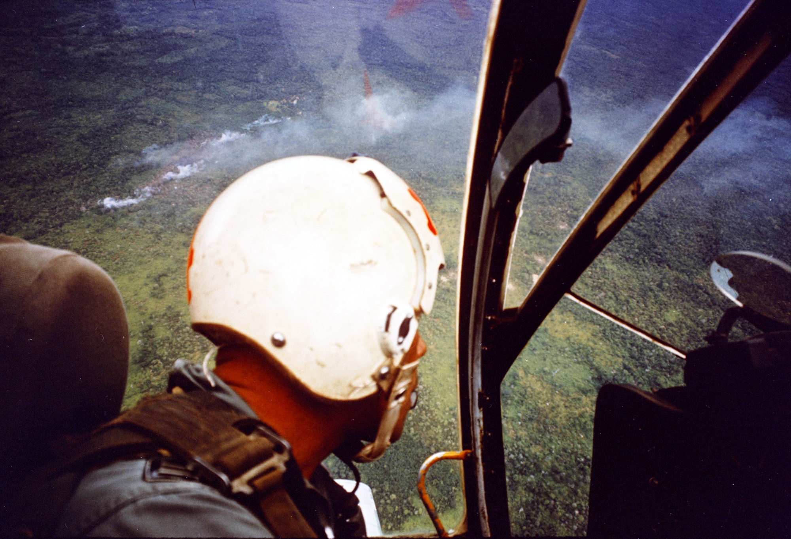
1. Quick check: width of the orange hook at (422, 485)? I need it in centimeters. Round it. Just the number.
9
